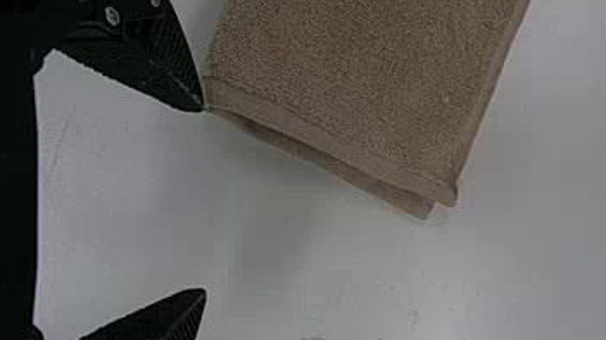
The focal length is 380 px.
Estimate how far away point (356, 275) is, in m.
0.24
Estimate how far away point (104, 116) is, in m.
0.20
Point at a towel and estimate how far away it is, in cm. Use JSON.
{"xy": [354, 75], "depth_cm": 22.3}
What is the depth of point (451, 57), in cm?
24.0
